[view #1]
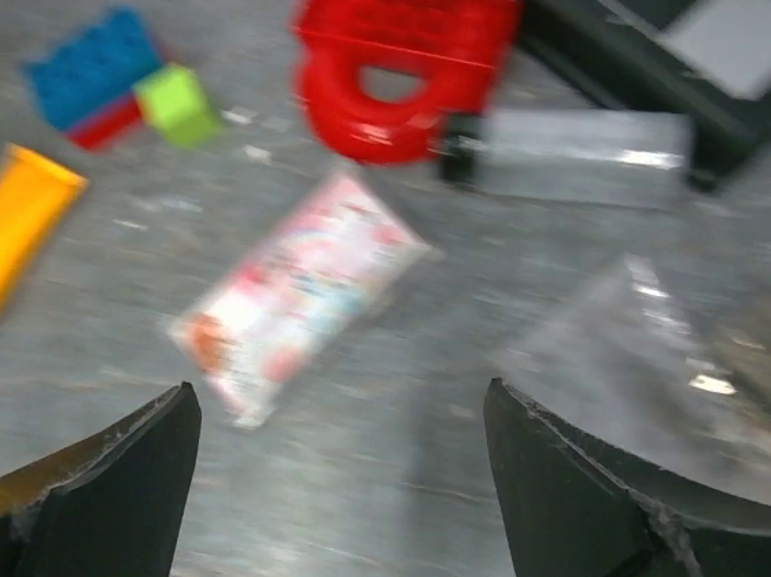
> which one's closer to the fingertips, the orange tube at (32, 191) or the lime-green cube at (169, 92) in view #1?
the lime-green cube
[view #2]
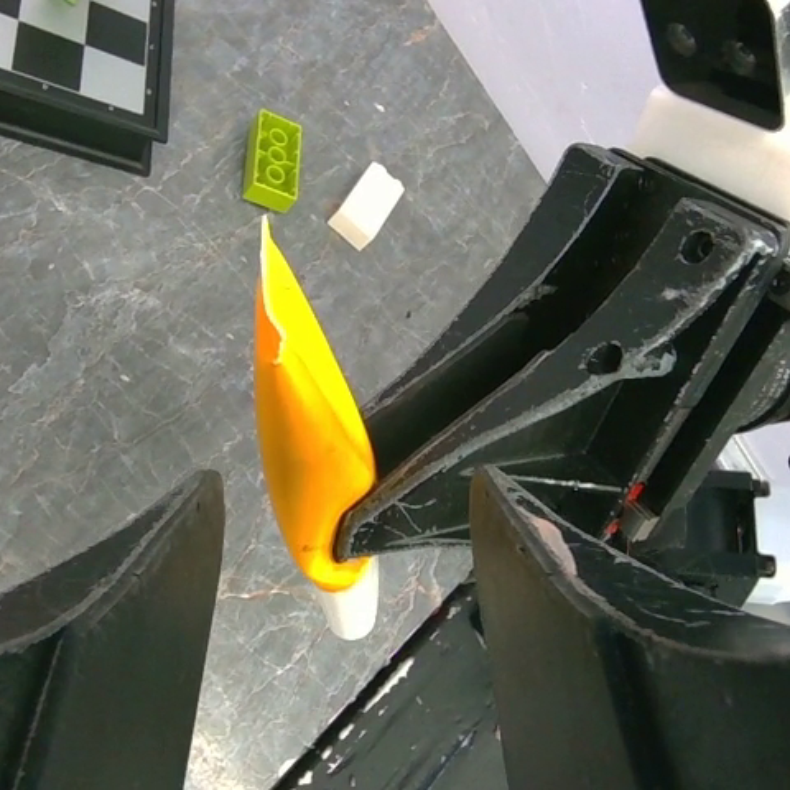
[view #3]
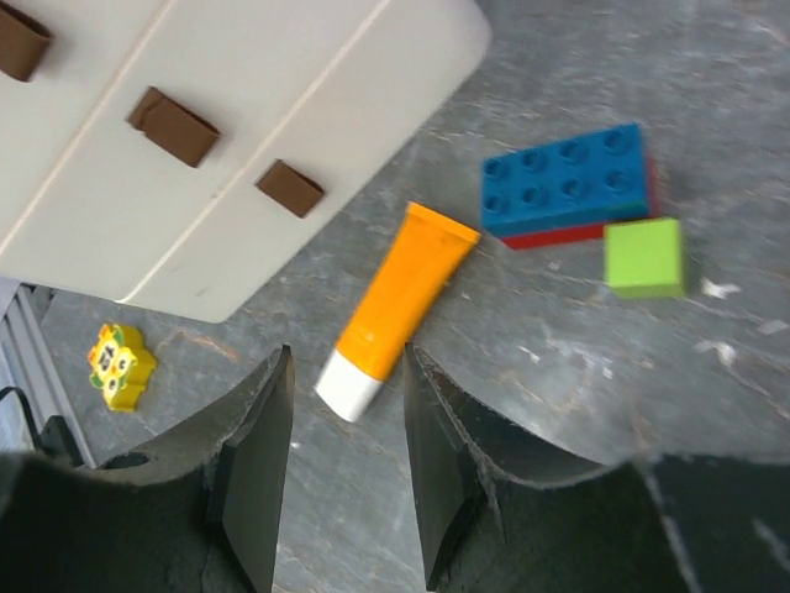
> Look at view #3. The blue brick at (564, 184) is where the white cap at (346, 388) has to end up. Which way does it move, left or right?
right
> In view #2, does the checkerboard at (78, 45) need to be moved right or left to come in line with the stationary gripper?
right
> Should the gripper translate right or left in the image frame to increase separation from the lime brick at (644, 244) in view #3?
left
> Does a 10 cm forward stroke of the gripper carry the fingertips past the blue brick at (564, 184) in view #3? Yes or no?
yes
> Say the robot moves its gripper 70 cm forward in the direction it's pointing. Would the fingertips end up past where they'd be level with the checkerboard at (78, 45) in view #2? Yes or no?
yes
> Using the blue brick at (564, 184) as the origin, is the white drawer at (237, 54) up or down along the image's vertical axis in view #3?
up
